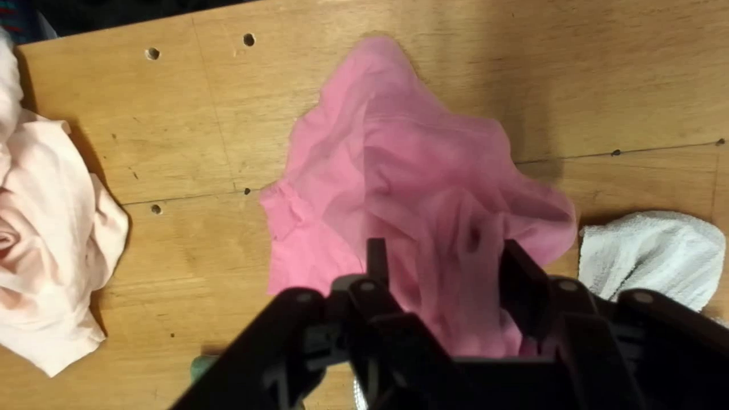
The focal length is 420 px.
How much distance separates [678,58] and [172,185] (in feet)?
1.309

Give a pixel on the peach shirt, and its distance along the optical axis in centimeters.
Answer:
(45, 239), 35.2 centimeters

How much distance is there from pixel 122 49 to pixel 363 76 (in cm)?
19.9

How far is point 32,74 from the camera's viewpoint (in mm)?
351

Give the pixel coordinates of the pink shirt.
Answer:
(410, 182)

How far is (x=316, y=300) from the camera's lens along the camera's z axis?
0.117 meters

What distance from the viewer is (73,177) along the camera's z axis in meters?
0.351

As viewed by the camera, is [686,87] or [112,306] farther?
[112,306]

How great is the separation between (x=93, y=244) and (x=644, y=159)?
46.7cm

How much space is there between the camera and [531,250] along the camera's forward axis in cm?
17.1

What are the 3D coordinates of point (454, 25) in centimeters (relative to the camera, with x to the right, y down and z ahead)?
(6.2, -12.9, 29.5)

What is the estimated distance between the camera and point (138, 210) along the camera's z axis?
38.0 centimetres

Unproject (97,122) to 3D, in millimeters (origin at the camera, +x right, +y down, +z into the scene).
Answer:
(-230, -73, 357)

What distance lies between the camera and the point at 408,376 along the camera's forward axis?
0.082m

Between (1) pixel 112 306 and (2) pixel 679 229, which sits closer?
(2) pixel 679 229

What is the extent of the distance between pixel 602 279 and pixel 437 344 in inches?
11.54

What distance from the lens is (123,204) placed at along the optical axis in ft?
1.247

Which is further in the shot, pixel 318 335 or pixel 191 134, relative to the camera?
pixel 191 134

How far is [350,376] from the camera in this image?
0.409 metres
